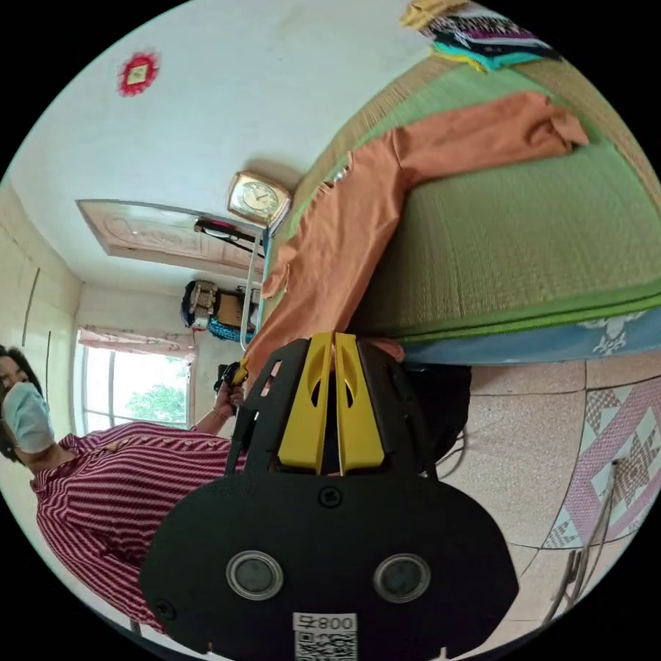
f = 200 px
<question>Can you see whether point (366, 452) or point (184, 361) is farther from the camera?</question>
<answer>point (184, 361)</answer>
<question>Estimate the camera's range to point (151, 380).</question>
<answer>approx. 2.364 meters</answer>
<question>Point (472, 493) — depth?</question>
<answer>approx. 0.489 meters</answer>
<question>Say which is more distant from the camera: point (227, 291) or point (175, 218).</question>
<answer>point (227, 291)</answer>
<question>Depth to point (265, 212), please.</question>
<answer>approx. 1.144 meters</answer>
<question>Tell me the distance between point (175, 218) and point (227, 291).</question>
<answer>approx. 1.454 meters</answer>
